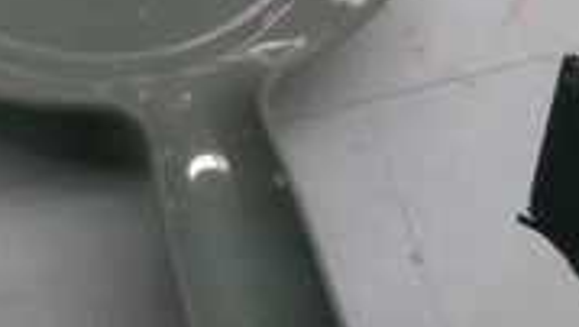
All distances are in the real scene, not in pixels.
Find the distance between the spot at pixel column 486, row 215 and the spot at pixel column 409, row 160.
1.0 in
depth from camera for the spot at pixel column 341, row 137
7.2 in
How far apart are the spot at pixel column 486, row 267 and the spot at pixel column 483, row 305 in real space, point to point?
0.4 in
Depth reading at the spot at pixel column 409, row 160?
7.3 in
